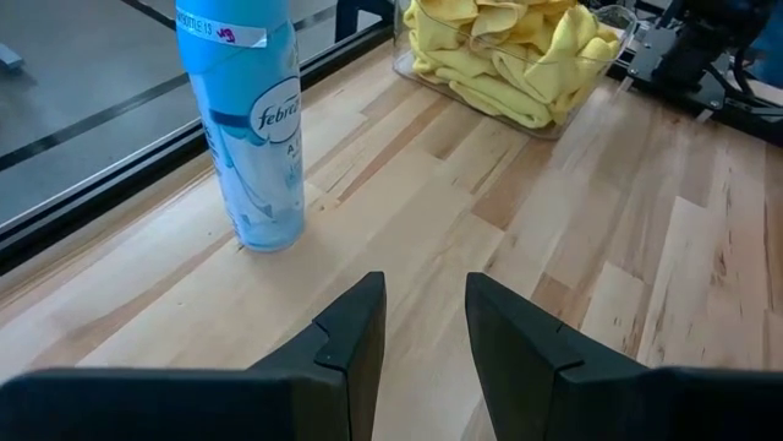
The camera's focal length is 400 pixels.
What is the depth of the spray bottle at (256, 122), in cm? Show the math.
True size: about 5.4 cm
Opposite edges: (205, 127), (300, 118)
Apparent size = sqrt((300 - 205)^2 + (127 - 118)^2) = 95 px
Distance from the camera = focal length * true size / apparent size = 400 * 5.4 / 95 = 22.7 cm
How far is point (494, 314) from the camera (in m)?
0.081
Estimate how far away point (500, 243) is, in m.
0.354
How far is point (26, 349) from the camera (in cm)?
24.8
